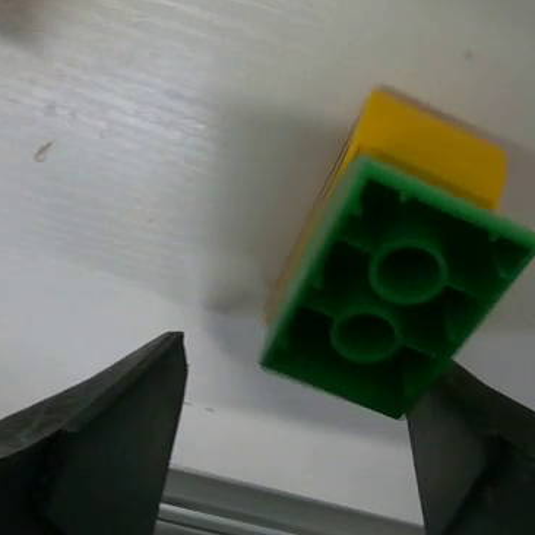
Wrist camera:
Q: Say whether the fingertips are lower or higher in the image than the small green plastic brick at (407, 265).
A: lower
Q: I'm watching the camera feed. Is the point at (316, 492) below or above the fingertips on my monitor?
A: below
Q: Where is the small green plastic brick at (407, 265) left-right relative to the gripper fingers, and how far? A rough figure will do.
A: right: 22 mm
